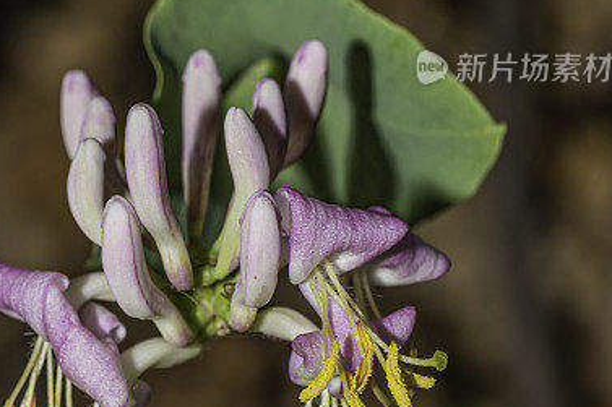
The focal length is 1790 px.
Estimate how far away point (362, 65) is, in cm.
12.4
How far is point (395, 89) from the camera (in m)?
0.123
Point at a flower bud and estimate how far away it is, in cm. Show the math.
Pixel: (155, 192)
Opposite edges: (133, 107), (181, 291)
Size in the image = √((181 - 133)² + (291 - 107)²) = 190 px
True size ≈ 1.2 cm
Depth = focal length · true size / size in the image = 1790 · 1.2 / 190 = 11.3 cm
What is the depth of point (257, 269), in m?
0.112
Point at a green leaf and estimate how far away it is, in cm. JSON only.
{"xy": [362, 89], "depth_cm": 12.5}
